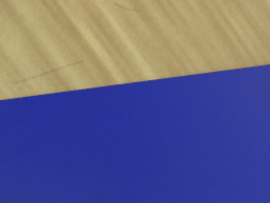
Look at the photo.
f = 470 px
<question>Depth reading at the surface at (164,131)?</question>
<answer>12.6 centimeters</answer>
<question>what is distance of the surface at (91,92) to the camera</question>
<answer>12.1 centimeters</answer>
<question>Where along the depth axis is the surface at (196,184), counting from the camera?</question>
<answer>13.1 centimeters</answer>
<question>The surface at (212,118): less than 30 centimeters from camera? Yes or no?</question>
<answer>Yes</answer>
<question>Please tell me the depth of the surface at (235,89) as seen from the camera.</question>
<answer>12.6 centimeters</answer>
